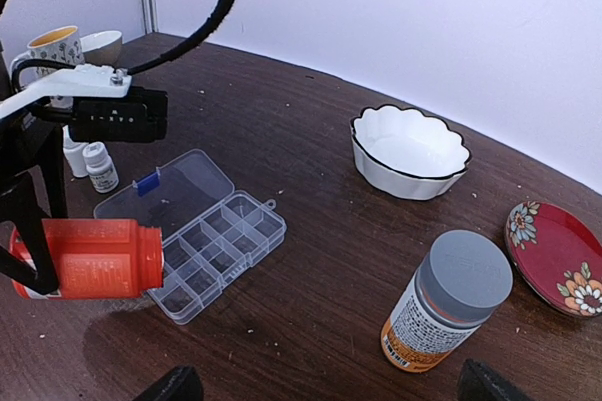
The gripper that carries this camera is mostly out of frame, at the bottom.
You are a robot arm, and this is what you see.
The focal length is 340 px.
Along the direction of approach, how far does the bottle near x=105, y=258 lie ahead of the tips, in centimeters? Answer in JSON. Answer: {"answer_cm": 8.3}
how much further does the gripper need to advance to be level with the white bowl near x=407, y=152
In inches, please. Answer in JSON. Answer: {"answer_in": 13.3}
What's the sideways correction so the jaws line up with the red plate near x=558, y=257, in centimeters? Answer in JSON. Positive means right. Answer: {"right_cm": 25.8}
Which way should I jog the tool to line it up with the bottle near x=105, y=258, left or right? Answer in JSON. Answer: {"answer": "left"}
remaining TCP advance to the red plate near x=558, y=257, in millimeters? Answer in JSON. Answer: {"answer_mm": 203}
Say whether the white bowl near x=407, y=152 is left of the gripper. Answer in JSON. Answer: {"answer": false}
